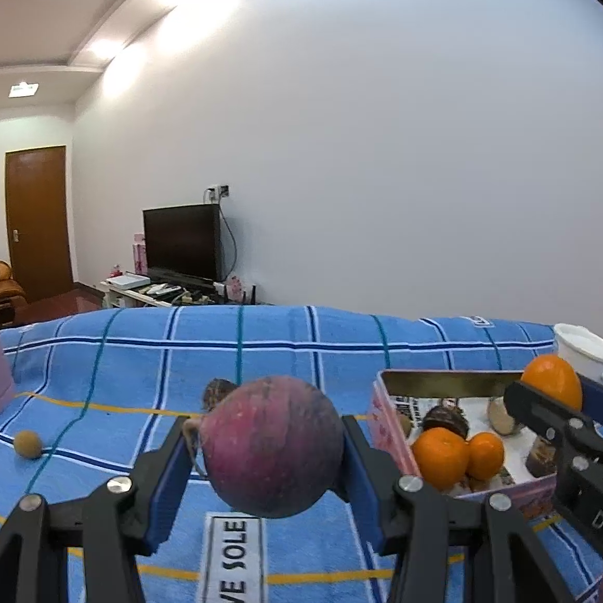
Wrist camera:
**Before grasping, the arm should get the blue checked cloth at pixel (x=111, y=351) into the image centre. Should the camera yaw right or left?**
Left

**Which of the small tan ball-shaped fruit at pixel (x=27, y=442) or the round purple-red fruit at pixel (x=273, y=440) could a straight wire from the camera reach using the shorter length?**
The round purple-red fruit

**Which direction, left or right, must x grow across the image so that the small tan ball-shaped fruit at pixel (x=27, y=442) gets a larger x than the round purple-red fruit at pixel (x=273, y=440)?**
Left

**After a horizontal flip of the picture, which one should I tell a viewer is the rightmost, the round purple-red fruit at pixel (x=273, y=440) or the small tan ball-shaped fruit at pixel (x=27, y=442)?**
The small tan ball-shaped fruit

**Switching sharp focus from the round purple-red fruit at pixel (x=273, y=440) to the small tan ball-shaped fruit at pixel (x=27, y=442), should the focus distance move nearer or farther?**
Farther

